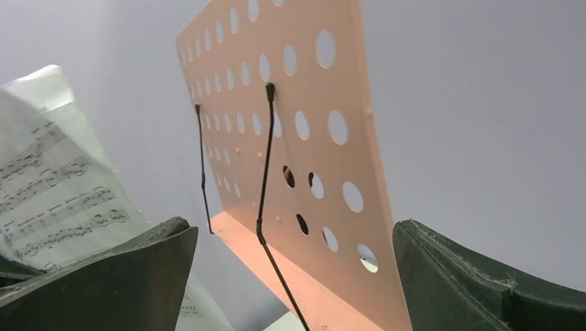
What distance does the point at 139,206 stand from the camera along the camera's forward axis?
0.774 m

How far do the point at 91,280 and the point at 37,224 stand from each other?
24.6 centimetres

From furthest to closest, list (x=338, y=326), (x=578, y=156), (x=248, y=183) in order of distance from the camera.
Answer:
(x=578, y=156) → (x=248, y=183) → (x=338, y=326)

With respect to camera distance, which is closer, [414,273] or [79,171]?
[414,273]

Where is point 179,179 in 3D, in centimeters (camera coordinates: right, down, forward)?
(-25.0, 3.2, 80.7)

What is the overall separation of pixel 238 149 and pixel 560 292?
1.132ft

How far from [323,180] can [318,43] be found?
89mm

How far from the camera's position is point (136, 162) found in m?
0.758

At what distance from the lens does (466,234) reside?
26.61 inches

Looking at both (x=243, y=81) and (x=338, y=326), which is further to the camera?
(x=243, y=81)

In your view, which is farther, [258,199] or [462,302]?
[258,199]

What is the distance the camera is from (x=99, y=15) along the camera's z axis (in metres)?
0.690

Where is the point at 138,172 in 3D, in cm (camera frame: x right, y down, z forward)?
(-32.1, 1.4, 76.2)

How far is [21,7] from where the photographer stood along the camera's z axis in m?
0.629

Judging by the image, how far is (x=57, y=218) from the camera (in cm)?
26.1

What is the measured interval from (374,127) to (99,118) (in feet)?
2.213

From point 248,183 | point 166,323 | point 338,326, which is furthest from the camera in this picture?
point 248,183

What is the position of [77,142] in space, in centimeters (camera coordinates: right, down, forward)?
(-13.1, -1.4, 22.4)

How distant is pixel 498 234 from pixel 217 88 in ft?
1.730

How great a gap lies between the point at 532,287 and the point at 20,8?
0.809 metres

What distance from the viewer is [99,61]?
700 mm

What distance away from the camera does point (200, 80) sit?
446 mm

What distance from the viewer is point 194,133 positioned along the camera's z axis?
81.2 cm
